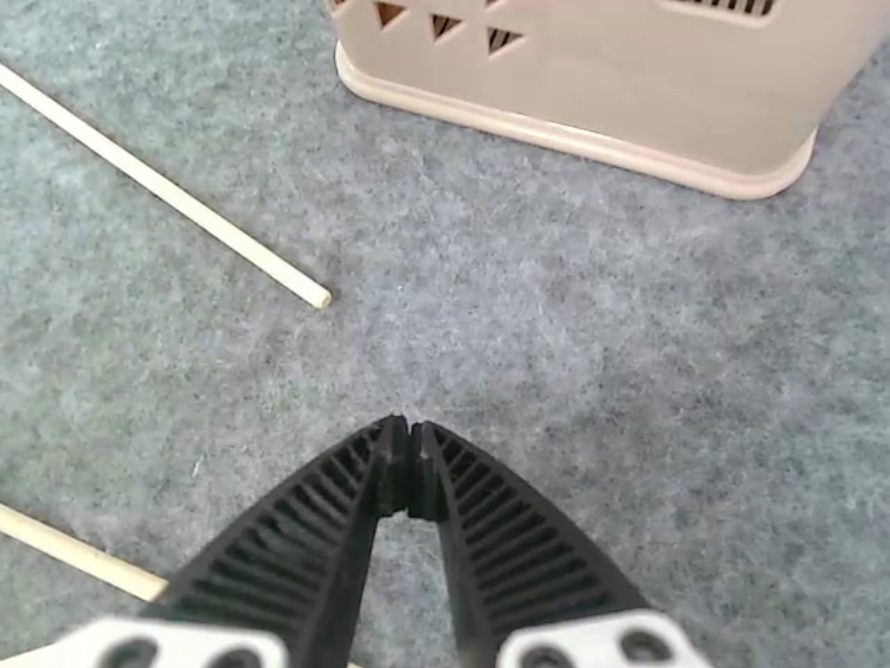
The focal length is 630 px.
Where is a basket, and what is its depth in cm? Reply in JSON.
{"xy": [584, 77], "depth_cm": 16.0}
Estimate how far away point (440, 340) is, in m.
0.170
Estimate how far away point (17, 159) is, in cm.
20.4
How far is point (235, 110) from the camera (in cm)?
20.3
